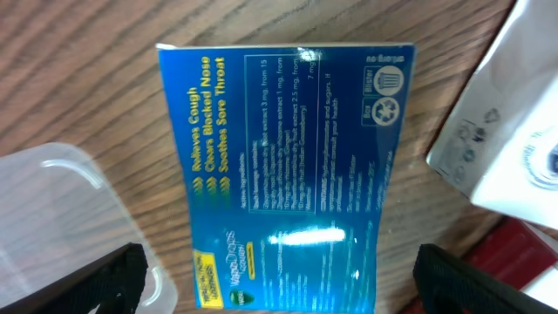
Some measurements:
**Question:** Hey, which is nearer the camera, the point at (252,154) or the point at (51,19)?
**Answer:** The point at (252,154).

**Question:** Say the depth of the point at (387,132).
**Answer:** 9.1cm.

**Question:** What distance is the point at (66,241) from the camera at?
**Answer:** 16.3cm.

**Question:** Guess how far the point at (145,85) is from the lens.
**Answer:** 12.6cm.

**Question:** Given 30cm, is the point at (137,235) nearer the camera than that? Answer yes or no.
**Answer:** Yes.

**Question:** what depth is the point at (478,198) at
**Answer:** 8.8cm.

